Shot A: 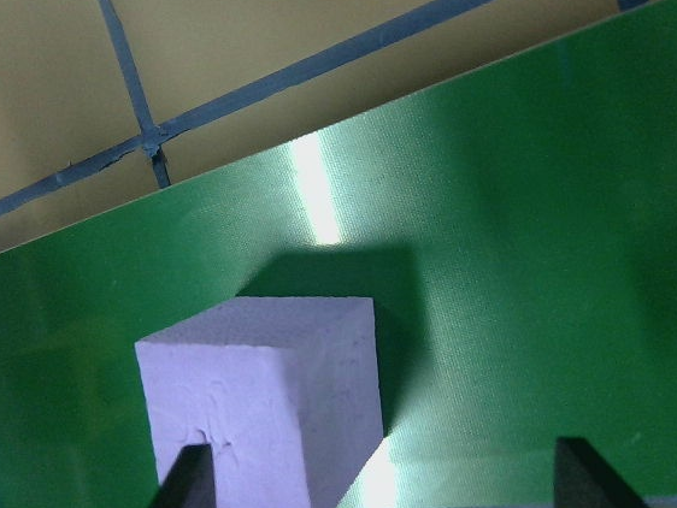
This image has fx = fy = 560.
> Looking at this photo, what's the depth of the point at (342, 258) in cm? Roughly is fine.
around 21 cm
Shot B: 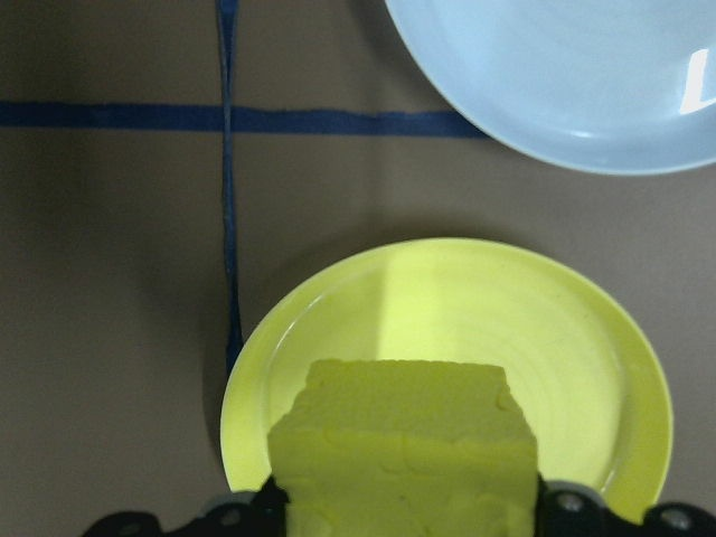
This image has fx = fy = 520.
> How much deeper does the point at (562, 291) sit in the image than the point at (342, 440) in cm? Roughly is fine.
around 9 cm
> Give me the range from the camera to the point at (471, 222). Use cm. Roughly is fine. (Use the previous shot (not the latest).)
around 19 cm
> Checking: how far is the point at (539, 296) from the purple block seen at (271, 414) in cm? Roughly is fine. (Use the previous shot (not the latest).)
around 10 cm
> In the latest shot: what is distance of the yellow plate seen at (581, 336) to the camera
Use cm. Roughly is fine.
around 22 cm
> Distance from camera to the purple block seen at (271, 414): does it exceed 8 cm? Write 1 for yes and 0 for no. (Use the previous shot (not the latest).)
1
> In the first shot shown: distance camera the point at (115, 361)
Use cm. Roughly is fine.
around 27 cm
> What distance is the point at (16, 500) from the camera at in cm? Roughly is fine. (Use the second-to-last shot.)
around 32 cm
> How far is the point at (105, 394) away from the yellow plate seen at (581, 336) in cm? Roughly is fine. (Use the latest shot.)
around 22 cm
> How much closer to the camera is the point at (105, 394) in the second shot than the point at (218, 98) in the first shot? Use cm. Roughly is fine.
5 cm
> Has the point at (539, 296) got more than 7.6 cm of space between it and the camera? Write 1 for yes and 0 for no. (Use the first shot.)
1
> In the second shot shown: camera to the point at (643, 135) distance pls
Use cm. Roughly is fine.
around 20 cm
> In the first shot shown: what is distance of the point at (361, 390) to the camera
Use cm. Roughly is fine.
around 20 cm
